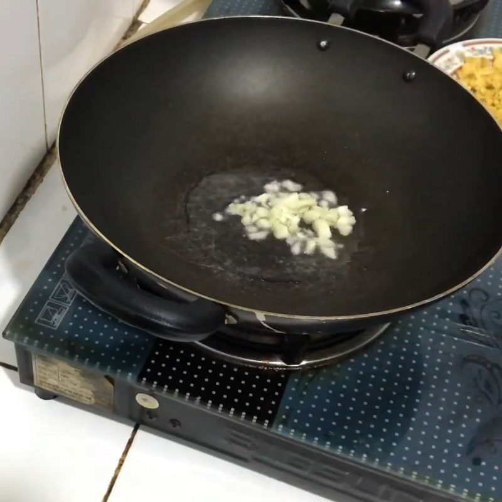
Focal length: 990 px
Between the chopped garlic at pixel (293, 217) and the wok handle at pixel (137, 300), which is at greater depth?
the chopped garlic
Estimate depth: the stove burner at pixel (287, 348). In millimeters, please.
roughly 704 millimeters
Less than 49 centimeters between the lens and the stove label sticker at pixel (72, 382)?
no
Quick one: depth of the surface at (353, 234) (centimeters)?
roughly 76.4 centimeters
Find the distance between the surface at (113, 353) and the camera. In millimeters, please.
roughly 696 millimeters
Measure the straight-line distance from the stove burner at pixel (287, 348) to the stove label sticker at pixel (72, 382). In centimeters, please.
roughly 15.6 centimeters
